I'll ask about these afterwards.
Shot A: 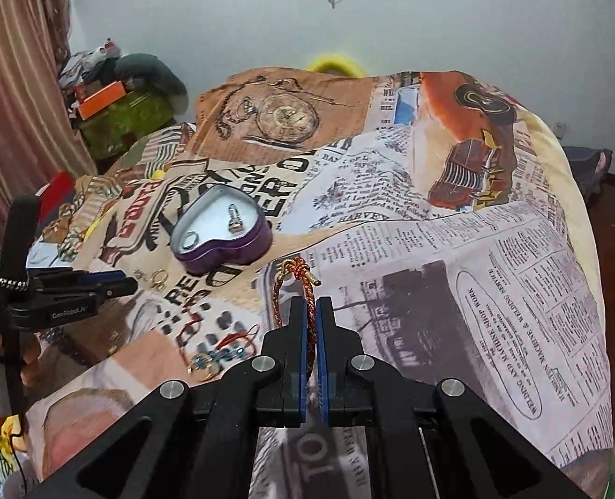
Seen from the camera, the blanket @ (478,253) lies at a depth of 22.0 centimetres.
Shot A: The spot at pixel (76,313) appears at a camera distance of 17.1 centimetres.
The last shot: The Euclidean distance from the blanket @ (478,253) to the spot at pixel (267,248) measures 19.7 centimetres.
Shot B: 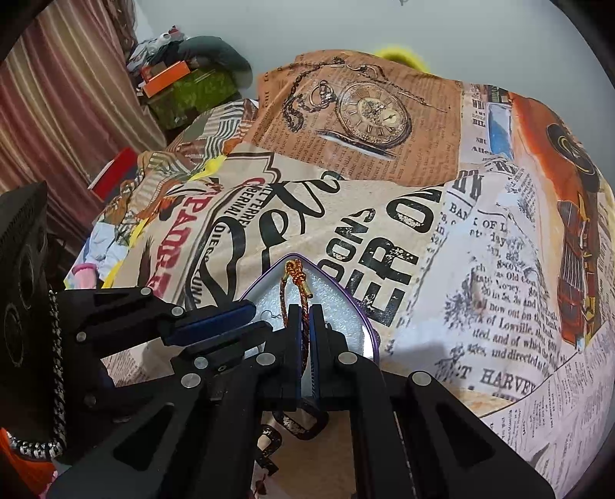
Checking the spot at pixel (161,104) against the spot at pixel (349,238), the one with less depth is the spot at pixel (349,238).
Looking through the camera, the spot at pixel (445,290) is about 14.6 centimetres away.
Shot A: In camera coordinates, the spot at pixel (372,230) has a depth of 23.6 centimetres.
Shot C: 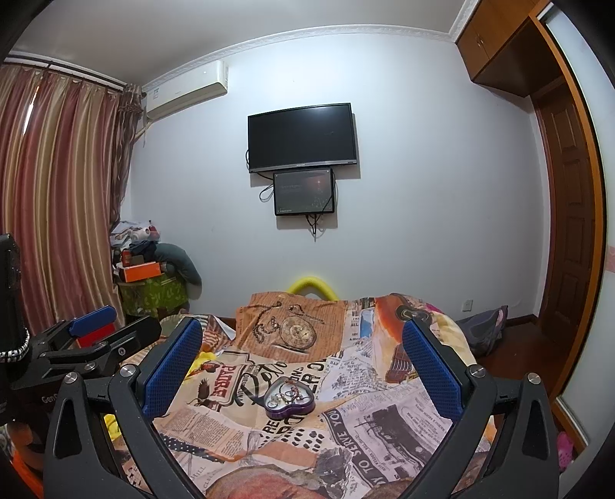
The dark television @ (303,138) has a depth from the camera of 143.6 centimetres.
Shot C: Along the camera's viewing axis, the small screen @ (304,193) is 149.8 centimetres out.
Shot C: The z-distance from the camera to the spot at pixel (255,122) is 147.6 centimetres.
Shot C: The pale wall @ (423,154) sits 136.0 centimetres from the camera.
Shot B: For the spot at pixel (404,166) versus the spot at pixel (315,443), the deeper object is the spot at pixel (404,166).
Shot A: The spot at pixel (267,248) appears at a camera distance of 28.3 centimetres.
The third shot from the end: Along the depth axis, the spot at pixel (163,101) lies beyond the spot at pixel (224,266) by 116.7 centimetres.
